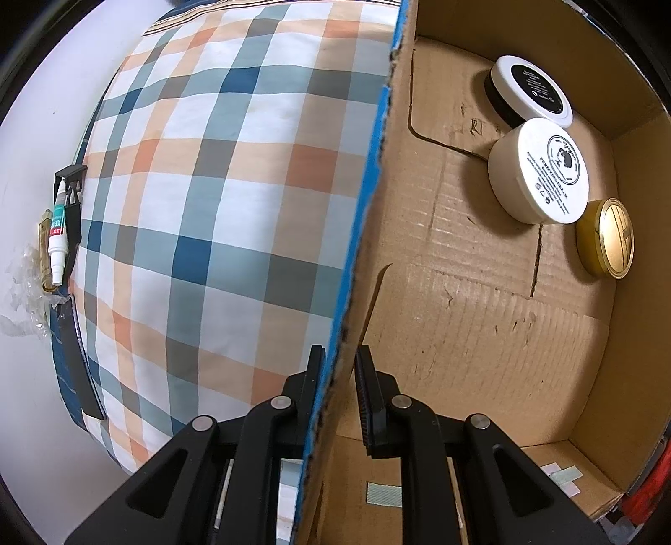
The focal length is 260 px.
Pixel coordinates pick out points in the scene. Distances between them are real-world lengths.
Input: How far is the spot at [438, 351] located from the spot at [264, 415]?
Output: 113 millimetres
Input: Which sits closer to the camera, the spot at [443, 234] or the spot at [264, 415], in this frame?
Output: The spot at [264, 415]
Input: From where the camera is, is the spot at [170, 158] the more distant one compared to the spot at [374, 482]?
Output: Yes
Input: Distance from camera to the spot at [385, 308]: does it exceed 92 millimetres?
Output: Yes
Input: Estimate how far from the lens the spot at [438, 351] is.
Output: 145 millimetres
